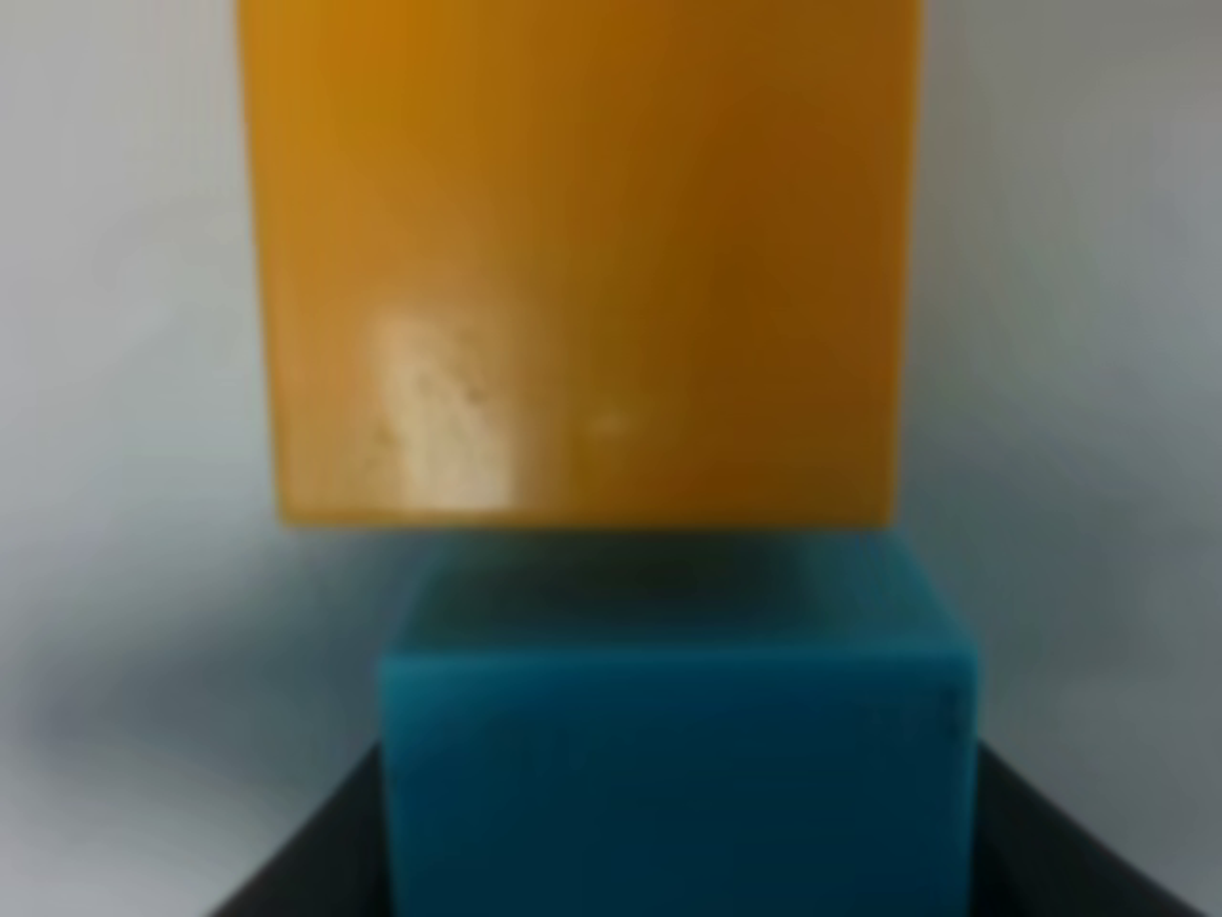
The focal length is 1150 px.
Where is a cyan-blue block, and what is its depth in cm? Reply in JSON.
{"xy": [680, 747], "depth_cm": 8.1}
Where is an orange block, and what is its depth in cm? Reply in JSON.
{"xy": [583, 256], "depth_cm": 7.3}
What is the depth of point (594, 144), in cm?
7.1
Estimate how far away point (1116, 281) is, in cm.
11.1
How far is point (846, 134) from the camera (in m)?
0.070
